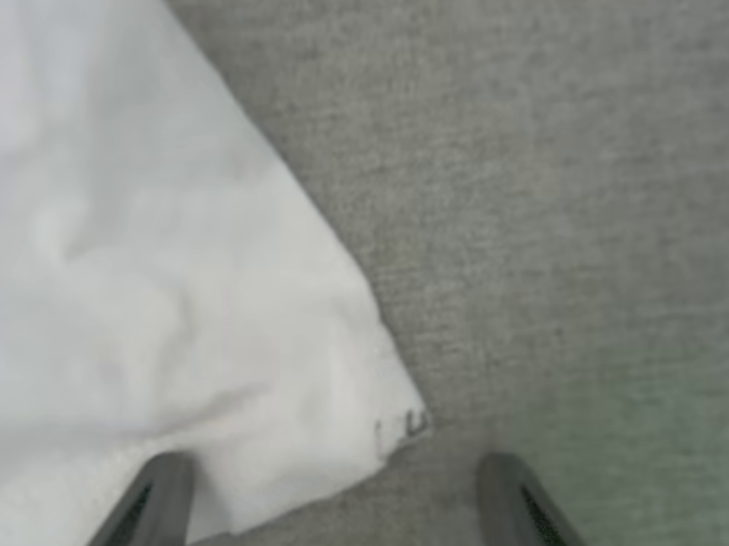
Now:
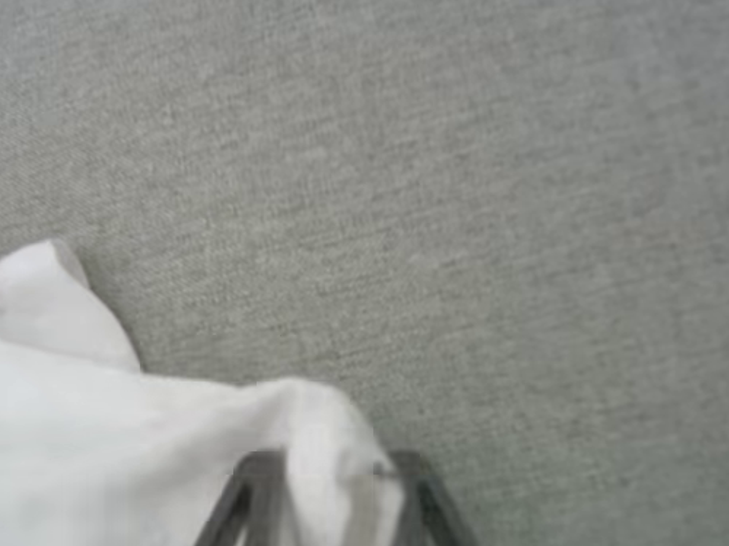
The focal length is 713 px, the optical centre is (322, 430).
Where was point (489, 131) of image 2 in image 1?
out of view
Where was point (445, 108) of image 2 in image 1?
out of view
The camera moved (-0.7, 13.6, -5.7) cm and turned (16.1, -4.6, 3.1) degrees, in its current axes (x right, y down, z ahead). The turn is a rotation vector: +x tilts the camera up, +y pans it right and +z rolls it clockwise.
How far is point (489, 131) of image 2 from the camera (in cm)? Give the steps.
In image 1: out of view, so can't triangulate
Depth by eye ≈ 14.0 cm
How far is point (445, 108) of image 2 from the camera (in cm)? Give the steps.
In image 1: out of view, so can't triangulate
Depth by eye ≈ 14.4 cm
